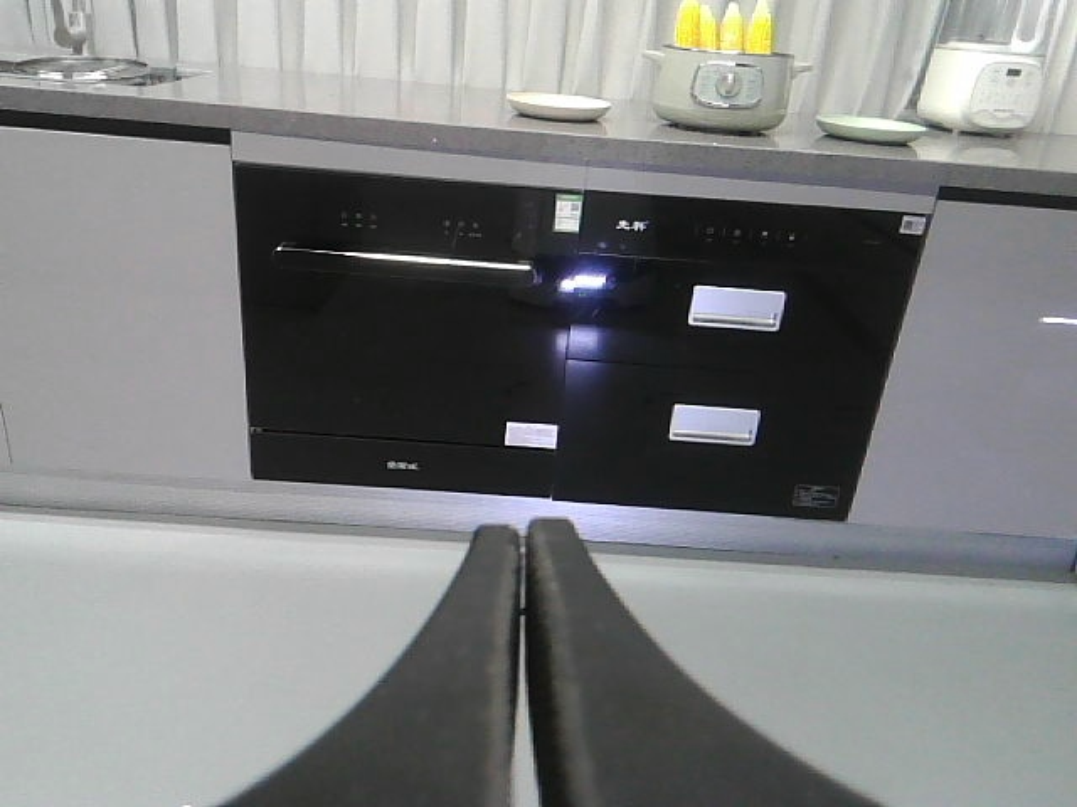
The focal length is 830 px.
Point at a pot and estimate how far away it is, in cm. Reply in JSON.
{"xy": [719, 91], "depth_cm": 149.3}
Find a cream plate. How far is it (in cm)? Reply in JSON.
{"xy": [541, 108], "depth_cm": 146.9}
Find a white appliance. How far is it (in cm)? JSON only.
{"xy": [985, 68], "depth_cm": 164.8}
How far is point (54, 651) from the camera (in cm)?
132.8
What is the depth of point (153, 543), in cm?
160.4
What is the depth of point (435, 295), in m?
1.47
